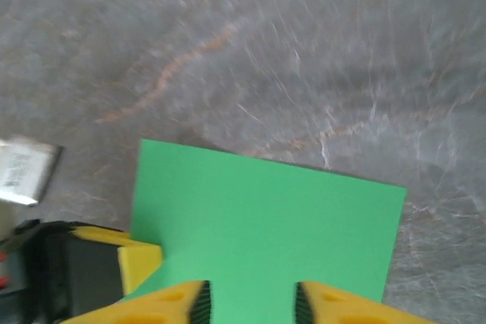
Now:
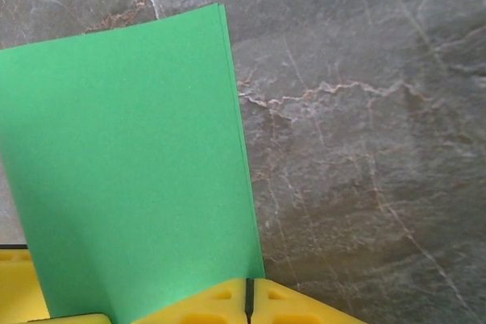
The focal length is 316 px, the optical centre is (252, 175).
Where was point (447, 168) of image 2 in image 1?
[439, 242]
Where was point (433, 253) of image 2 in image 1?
[430, 274]
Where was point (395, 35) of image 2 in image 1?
[427, 191]
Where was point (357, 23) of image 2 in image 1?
[414, 183]
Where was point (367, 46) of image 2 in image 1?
[417, 192]
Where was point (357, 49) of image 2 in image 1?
[413, 192]
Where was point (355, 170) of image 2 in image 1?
[403, 236]
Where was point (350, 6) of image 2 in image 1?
[413, 176]
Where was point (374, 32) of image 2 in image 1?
[420, 188]
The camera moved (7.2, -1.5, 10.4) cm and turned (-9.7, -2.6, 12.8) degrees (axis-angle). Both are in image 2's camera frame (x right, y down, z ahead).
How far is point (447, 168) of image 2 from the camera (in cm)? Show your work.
Same point in image 1: (439, 242)
Lens distortion: small
Corrected for the turn = (439, 242) rotated by (9.7, 2.6, -12.8) degrees = (461, 144)
Parallax in y = 144 − 168 = -24 px
Pixels from centre = 144 − 175 = -31 px
Depth = (focal length × move down − pixels from centre × move ahead) ÷ parallax = (316 × (-1.5) − (-31) × 10.4) ÷ (-24) = (-474 − (-322.4)) ÷ (-24) = -151.6 ÷ (-24) = 6.3 cm
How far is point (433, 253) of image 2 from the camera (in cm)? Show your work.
Same point in image 1: (430, 274)
Lens distortion: small
Corrected for the turn = (430, 274) rotated by (9.7, 2.6, -12.8) degrees = (456, 177)
Parallax in y = 177 − 253 = -76 px
Pixels from centre = 177 − 175 = 2 px
Depth = (focal length × move down − pixels from centre × move ahead) ÷ parallax = (316 × (-1.5) − 2 × 10.4) ÷ (-76) = (-474 − 20.8) ÷ (-76) = -494.8 ÷ (-76) = 6.5 cm
